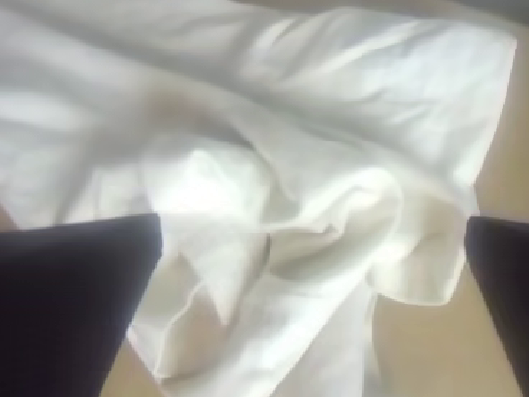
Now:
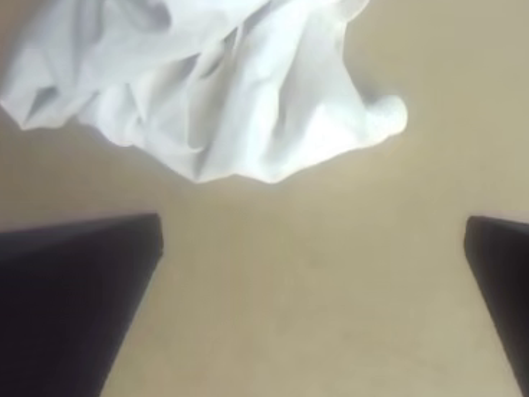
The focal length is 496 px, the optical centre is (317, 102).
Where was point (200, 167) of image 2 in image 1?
hidden
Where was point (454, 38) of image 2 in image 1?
hidden
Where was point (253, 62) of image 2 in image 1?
hidden
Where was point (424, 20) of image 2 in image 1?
hidden
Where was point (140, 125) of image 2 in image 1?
hidden
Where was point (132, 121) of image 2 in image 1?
hidden
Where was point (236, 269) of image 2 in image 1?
out of view
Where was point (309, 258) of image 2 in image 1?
out of view
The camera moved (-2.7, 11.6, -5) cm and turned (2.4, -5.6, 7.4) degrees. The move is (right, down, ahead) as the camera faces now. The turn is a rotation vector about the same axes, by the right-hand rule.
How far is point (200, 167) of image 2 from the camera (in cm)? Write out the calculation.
Same point in image 1: hidden, so can't triangulate
Depth by eye ≈ 26.3 cm
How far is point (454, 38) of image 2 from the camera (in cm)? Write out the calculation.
Same point in image 1: hidden, so can't triangulate
Depth by eye ≈ 33.0 cm
